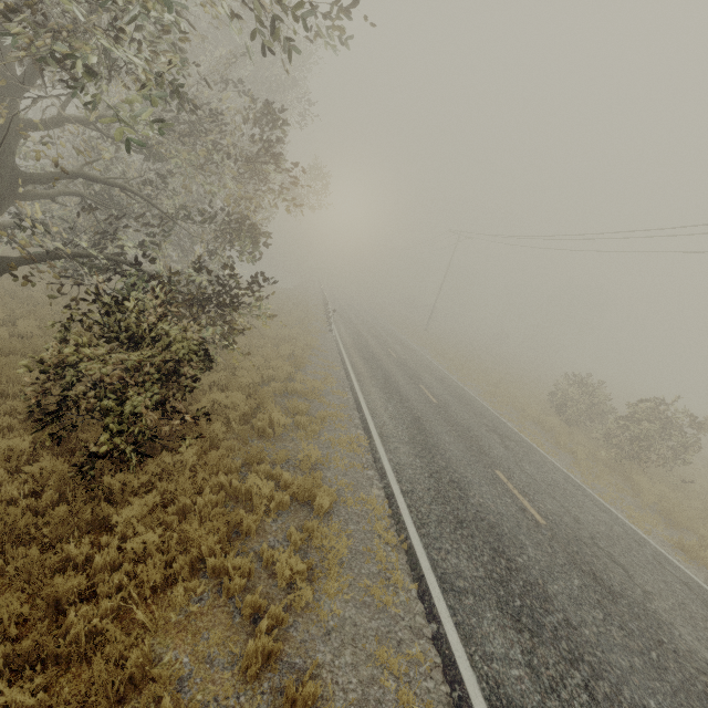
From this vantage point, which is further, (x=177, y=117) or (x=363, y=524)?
(x=177, y=117)

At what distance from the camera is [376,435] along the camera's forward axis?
10.8 meters

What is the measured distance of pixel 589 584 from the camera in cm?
682

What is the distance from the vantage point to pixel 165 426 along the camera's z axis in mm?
7527

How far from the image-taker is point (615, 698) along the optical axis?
4762 millimetres

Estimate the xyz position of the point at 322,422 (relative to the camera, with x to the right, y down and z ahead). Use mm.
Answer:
(-980, 2116, 11008)

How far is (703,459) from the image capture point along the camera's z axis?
65.2 ft

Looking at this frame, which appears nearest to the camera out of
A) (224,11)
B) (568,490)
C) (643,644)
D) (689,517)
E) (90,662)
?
(90,662)

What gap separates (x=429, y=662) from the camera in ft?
15.5

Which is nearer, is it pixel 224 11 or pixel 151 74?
pixel 151 74

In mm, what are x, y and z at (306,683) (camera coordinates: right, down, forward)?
(-517, 3619, 3893)

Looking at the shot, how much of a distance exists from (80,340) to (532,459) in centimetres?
1329

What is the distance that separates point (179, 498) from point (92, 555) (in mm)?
1436

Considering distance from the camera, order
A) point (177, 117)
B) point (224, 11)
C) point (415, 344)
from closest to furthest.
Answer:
point (224, 11) → point (177, 117) → point (415, 344)

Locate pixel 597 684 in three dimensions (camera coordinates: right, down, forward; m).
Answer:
(3.37, 4.57, 4.89)

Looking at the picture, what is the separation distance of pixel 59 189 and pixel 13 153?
1486mm

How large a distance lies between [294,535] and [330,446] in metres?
3.84

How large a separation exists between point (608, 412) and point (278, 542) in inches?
767

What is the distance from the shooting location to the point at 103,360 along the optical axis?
19.8ft

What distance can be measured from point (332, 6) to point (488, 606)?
10.4 m

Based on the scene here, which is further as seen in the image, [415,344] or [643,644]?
[415,344]

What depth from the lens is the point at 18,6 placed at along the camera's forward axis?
5.04 metres
